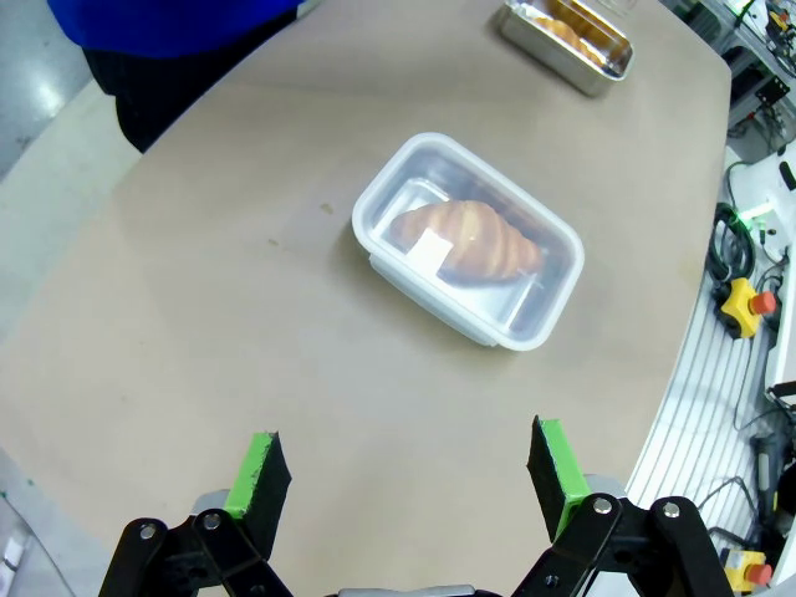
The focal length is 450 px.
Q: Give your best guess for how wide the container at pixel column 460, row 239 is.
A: 13.6 cm
